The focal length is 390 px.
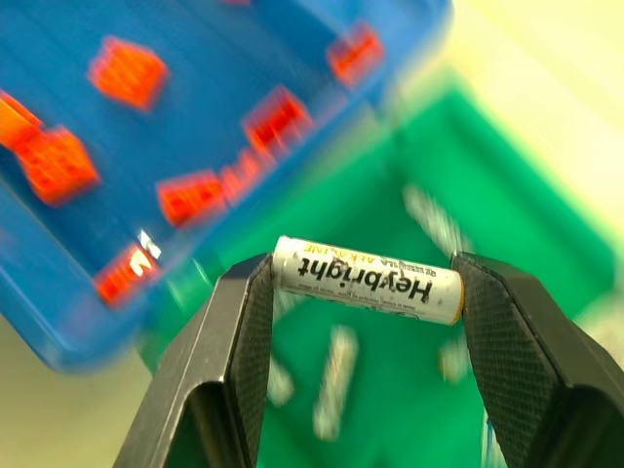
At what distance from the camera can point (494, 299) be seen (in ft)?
0.25

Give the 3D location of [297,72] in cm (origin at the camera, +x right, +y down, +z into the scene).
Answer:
(-0.6, -9.3, 22.2)

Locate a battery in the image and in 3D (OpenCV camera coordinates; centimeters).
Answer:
(369, 281), at (1.5, 1.2, 9.5)

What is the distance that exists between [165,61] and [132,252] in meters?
0.12

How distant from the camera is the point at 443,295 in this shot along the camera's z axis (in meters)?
0.09

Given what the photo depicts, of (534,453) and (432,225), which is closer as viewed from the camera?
(534,453)

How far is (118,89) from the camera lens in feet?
0.72

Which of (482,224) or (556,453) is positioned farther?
(482,224)

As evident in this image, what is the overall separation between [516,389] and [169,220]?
0.17 metres

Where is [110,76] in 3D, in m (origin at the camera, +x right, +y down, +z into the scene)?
(-0.113, -0.091, 0.220)

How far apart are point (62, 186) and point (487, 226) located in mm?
217

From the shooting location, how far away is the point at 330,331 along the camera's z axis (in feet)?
0.59

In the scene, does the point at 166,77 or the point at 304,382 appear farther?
the point at 166,77

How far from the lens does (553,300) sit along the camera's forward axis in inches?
2.72

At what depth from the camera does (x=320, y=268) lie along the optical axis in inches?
3.81

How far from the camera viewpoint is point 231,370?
0.06 meters

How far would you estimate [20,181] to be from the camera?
0.674ft
